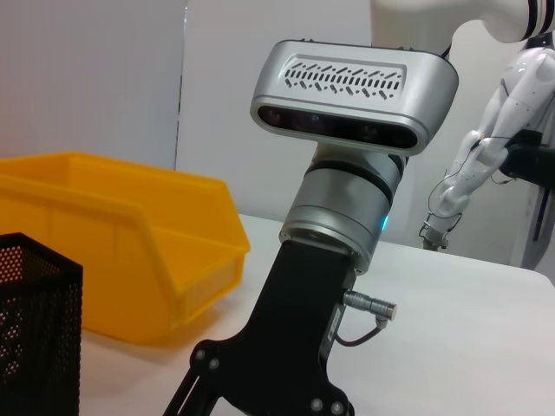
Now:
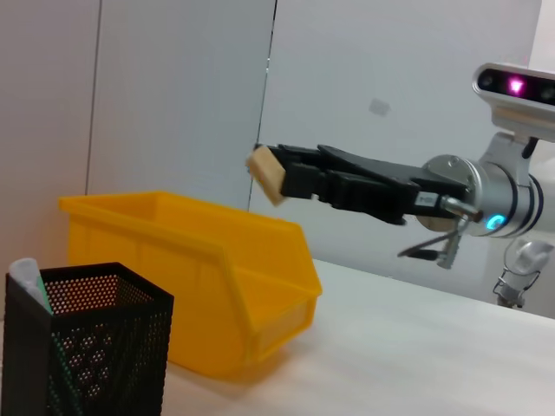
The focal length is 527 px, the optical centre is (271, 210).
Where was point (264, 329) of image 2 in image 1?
[190, 291]
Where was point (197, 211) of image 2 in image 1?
[114, 172]
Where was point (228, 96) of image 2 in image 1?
[143, 47]
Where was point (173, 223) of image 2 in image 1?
[89, 186]
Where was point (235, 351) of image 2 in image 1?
[160, 315]
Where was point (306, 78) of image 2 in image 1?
[226, 27]
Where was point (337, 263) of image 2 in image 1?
[268, 217]
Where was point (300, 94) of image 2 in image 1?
[221, 44]
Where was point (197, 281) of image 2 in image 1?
[115, 246]
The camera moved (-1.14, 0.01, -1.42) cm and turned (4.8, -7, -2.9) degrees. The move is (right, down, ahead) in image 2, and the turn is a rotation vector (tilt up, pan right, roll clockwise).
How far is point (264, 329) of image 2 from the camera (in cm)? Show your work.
Match in image 1: (190, 291)
Lens distortion: small
With the camera's turn undone = (190, 291) rotated by (-4.8, 7, 2.9) degrees = (249, 333)
Shift in x = 249 - 264 = -15 px
Pixels from centre = 249 - 271 = -22 px
Depth = (focal length * move right - pixels from centre * move ahead) / shift = (527 * (-1.14) - (-22) * (-1.42)) / (-15) = (-600.78 - 31.24) / (-15) = -632.02 / (-15) = 42.1 cm
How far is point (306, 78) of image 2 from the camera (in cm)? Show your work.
Match in image 1: (226, 27)
Lens distortion: small
With the camera's turn undone = (226, 27) rotated by (-4.8, 7, 2.9) degrees = (299, 75)
Shift in x = 299 - 306 = -7 px, too small to triangulate
Estimated depth ~ 87.3 cm
